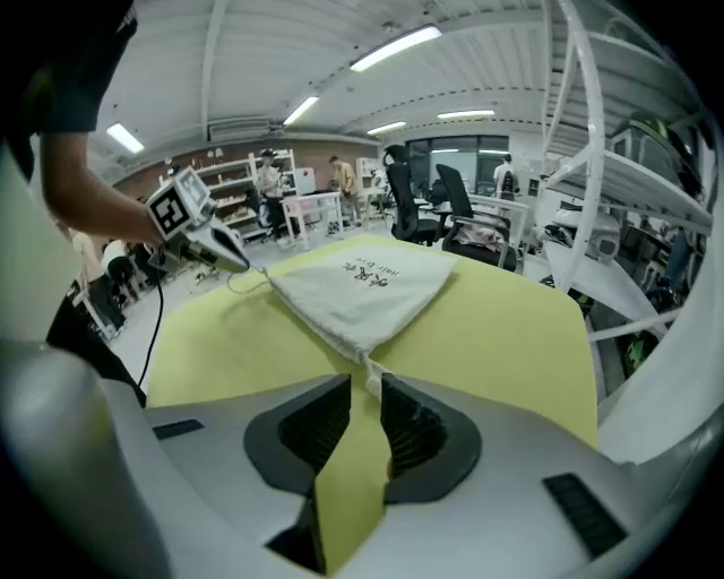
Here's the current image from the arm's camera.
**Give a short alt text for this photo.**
Two grippers near a drawstring bag

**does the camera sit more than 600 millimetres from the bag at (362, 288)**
No

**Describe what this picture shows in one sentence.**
A fisheye view from a gripper shows a pale drawstring bag with dark writing on a yellow-green tabletop, while a person's arm at the left holds another gripper near the bag in a busy workroom.

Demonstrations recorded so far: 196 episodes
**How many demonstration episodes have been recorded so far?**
So far, 196 episodes have been recorded.

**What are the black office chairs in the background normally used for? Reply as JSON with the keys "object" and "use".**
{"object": "office chair", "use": "sitting on, usually at a desk"}

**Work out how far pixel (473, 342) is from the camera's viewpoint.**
179 millimetres

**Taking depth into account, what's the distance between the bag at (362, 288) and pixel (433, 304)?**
114 millimetres

